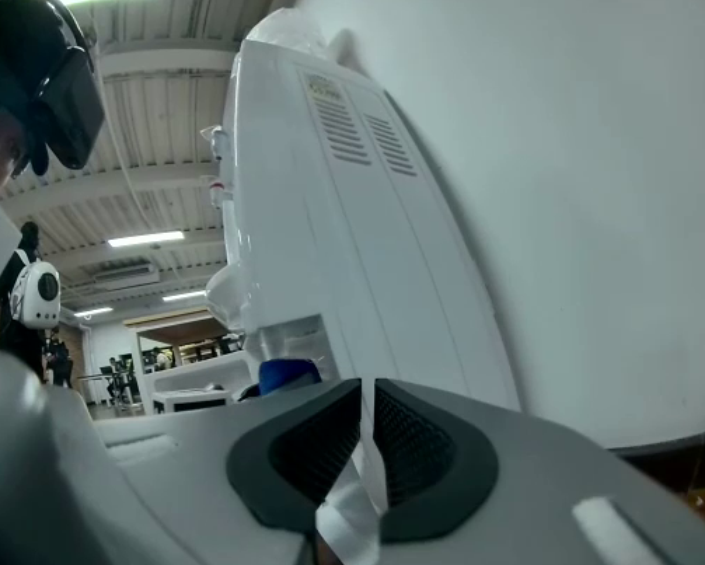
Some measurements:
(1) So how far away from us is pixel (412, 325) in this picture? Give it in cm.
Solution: ~16.3 centimetres
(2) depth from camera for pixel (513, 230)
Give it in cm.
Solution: ~20.3 centimetres
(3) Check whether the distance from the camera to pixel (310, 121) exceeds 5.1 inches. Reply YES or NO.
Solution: YES
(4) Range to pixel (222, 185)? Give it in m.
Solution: ~0.315 metres
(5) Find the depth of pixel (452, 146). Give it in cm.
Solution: ~24.7 centimetres
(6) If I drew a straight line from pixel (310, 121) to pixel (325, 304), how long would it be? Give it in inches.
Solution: ~7.5 inches
